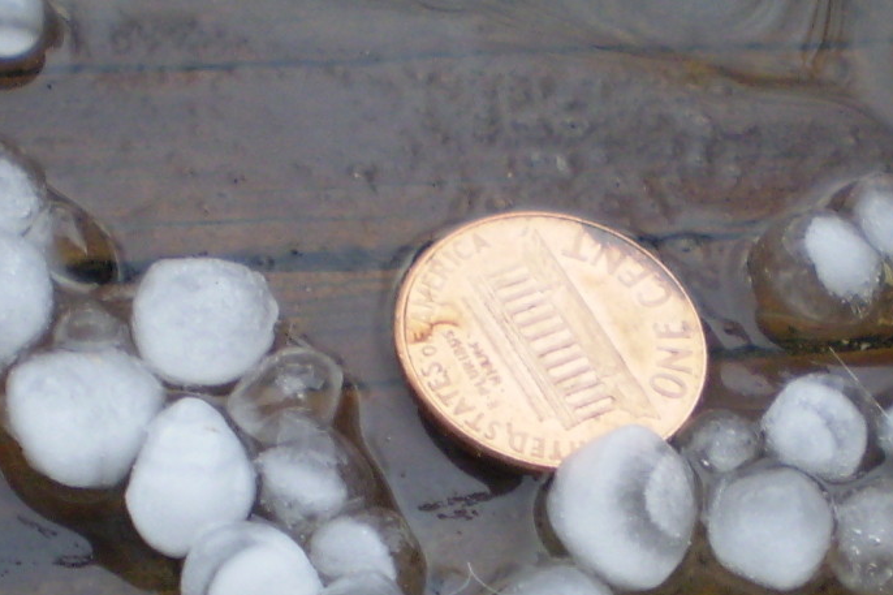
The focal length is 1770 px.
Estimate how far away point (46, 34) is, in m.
0.116
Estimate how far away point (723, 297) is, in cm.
11.5
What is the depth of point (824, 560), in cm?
10.7
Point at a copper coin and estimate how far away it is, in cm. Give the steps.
Pixel: (547, 336)
Opposite edges: (393, 313), (706, 357)
Apparent size = sqrt((706 - 393)^2 + (357 - 313)^2) = 316 px
True size ≈ 2.0 cm
Depth = focal length * true size / apparent size = 1770 * 2.0 / 316 = 11.2 cm
